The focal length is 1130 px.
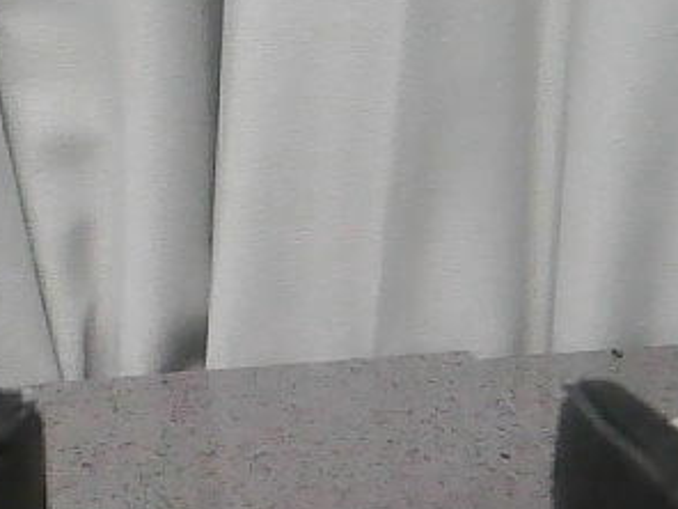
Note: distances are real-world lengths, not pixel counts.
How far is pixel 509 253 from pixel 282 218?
0.416 ft

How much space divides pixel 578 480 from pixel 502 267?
1.639 feet

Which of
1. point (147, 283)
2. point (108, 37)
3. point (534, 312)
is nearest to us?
point (108, 37)

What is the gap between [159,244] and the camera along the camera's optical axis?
55.0 centimetres

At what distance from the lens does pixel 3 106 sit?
527 mm

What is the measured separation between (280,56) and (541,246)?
0.602 ft

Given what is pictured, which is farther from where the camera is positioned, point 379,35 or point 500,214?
point 500,214

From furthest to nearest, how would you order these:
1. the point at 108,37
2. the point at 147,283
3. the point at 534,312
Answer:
the point at 534,312
the point at 147,283
the point at 108,37

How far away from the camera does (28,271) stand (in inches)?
21.56

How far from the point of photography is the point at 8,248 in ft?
1.762

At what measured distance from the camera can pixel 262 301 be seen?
0.567m

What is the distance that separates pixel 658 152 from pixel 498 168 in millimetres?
79

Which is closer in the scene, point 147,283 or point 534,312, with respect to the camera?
point 147,283

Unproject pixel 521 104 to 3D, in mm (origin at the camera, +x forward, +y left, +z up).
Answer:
(573, -92, 76)

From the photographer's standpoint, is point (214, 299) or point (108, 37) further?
point (214, 299)

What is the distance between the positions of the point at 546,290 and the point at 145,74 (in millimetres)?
245

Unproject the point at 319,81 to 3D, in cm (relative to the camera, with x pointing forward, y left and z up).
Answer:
(52.5, 0.9, 8.1)

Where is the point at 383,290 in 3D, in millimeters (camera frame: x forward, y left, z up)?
(581, -23, -18)

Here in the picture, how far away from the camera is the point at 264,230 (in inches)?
21.72

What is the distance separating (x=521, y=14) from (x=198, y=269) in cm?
20.5

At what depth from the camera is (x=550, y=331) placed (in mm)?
619

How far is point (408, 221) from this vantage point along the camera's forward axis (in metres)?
0.570

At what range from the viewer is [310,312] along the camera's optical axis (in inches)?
22.65
